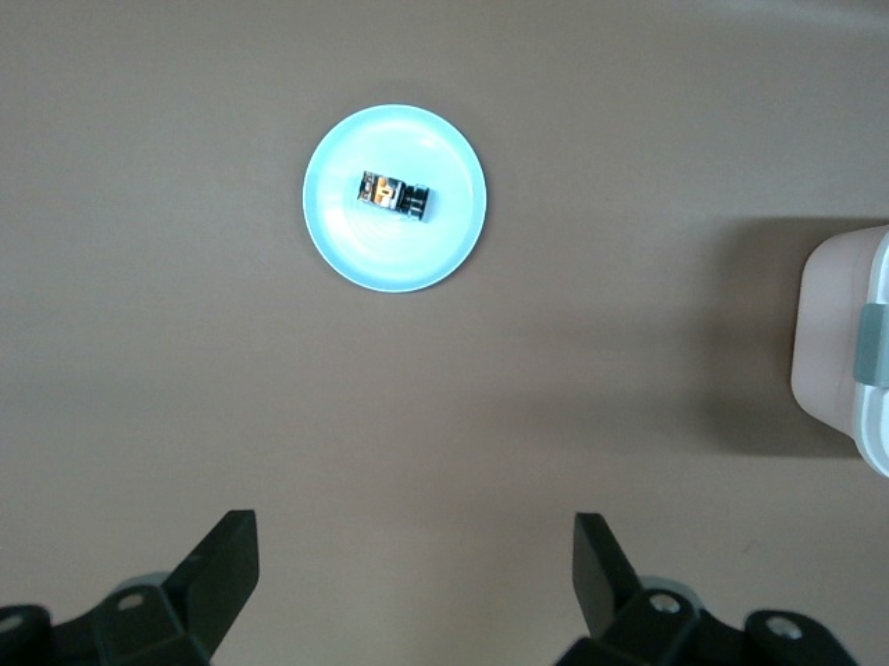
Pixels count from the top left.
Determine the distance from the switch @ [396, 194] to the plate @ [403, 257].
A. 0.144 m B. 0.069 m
B
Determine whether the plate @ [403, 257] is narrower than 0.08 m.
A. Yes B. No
B
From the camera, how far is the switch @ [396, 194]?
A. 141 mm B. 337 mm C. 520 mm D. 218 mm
C
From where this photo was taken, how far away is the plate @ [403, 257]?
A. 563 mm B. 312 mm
A
